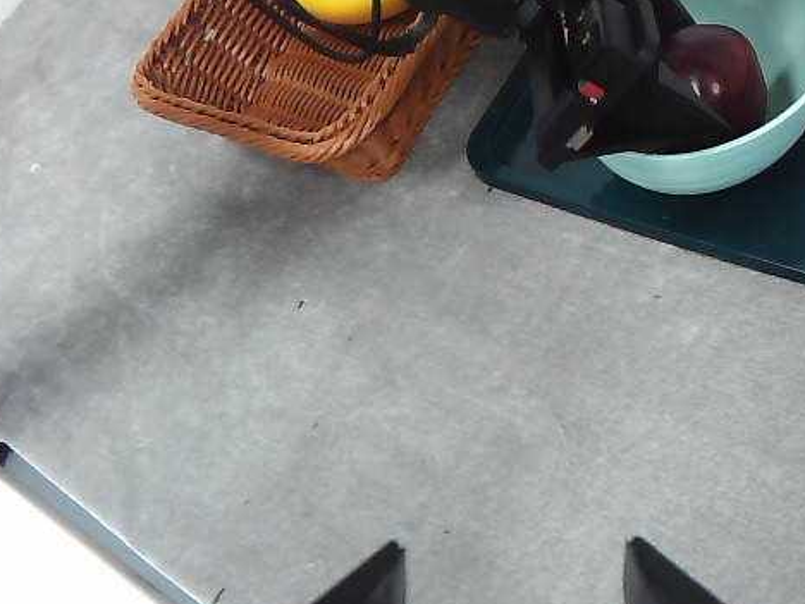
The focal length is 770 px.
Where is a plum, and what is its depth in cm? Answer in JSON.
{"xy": [721, 69], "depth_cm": 32.2}
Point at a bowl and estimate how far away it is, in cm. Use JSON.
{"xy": [755, 140], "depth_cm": 30.7}
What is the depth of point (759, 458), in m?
0.313
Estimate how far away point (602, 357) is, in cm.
35.6
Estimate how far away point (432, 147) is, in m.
0.448
